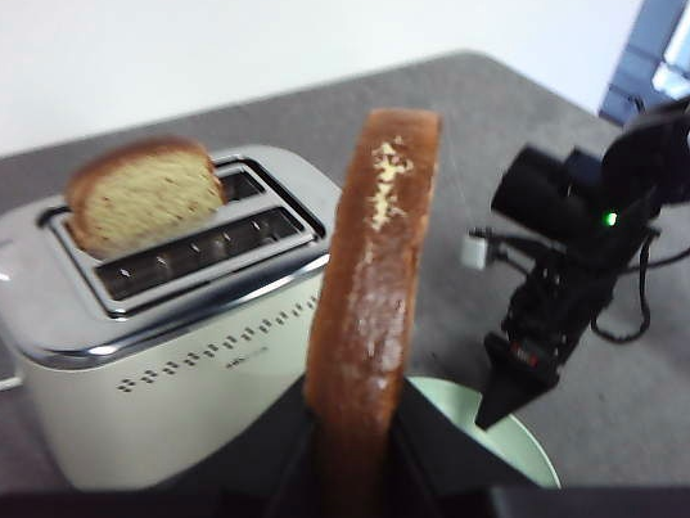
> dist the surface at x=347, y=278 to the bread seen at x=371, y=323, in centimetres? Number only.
0.9
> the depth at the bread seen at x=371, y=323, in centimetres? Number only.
9.5
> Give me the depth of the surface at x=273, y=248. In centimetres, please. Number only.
40.4
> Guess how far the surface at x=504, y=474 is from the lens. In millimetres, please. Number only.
81
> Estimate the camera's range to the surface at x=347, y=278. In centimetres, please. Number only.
9.7
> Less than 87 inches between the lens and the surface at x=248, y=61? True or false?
True
